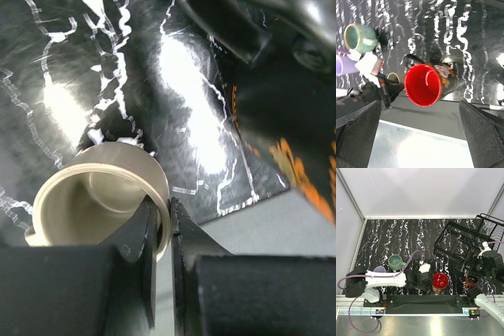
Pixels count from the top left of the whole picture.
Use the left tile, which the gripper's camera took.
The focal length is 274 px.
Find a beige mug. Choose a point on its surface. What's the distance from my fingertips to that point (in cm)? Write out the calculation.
Where the fingertips would meet: at (165, 206), depth: about 14.9 cm
Beige mug: at (84, 199), depth: about 17.3 cm
Ahead = object depth - fingertip depth = 17.3 - 14.9 = 2.4 cm
Right of the fingertips: about -5.2 cm
Down from the fingertips: about -0.1 cm
Straight-line distance = sqrt(ahead^2 + right^2 + down^2) = sqrt(2.4^2 + (-5.2)^2 + (-0.1)^2) = 5.7 cm
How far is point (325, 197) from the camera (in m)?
0.090
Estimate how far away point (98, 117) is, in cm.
16.8
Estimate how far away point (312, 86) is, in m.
0.088
